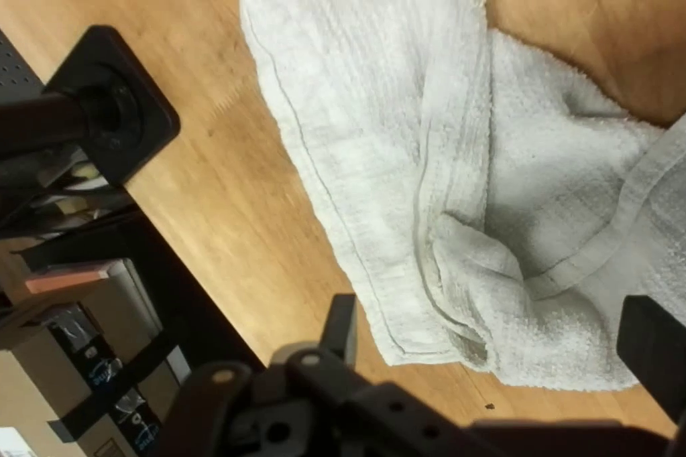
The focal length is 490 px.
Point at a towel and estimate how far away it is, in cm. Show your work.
Location: (516, 206)
Opposite edges: (532, 47), (532, 385)
Apparent span = 385 - 47 = 338 px
True span ≈ 16.0 cm
Distance = focal length · true span / apparent span = 490 · 16.0 / 338 = 23.2 cm
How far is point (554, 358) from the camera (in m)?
0.23
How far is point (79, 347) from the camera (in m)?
0.87
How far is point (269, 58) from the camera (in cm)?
26.6
